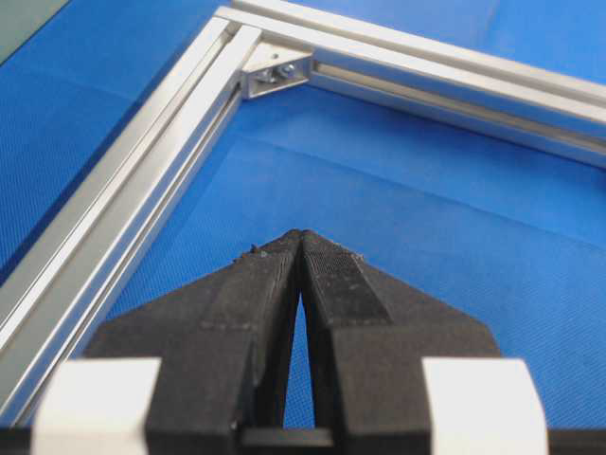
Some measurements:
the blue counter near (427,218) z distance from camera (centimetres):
28
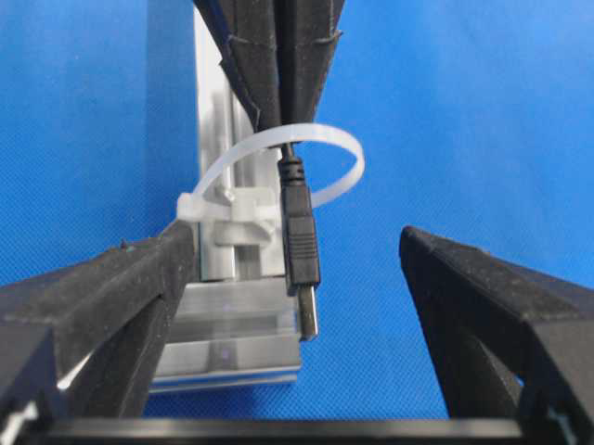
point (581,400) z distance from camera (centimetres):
7
